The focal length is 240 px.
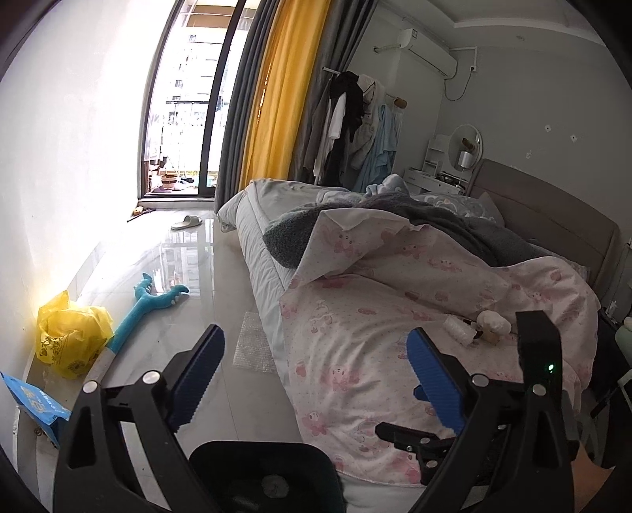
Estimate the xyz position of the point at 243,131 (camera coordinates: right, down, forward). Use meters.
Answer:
(-0.528, -0.979, 1.596)

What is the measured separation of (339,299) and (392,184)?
1.966 feet

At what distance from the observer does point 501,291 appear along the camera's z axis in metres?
0.403

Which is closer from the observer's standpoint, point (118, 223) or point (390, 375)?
point (390, 375)

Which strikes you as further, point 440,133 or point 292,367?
point 440,133

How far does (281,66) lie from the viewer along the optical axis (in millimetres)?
1415

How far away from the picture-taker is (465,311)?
1.376 feet

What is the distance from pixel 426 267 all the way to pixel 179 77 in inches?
115.16

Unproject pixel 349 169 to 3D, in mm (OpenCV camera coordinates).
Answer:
(334, -875, 2169)

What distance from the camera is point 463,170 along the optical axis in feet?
6.812

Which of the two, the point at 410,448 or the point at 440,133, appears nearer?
the point at 410,448

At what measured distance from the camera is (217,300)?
3.221 ft

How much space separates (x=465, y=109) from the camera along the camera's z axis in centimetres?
192.4

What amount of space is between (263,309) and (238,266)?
69.5cm

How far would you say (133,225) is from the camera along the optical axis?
4.670ft

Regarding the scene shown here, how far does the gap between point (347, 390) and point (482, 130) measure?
9.048ft

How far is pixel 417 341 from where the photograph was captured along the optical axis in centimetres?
10.7

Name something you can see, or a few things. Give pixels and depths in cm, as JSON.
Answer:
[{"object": "white roll", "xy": [458, 332], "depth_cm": 33.5}, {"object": "pink quilt", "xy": [356, 336], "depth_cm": 34.0}, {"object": "crumpled white wad", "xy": [494, 322], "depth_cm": 34.6}, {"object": "slipper", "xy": [186, 223], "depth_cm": 156.6}]
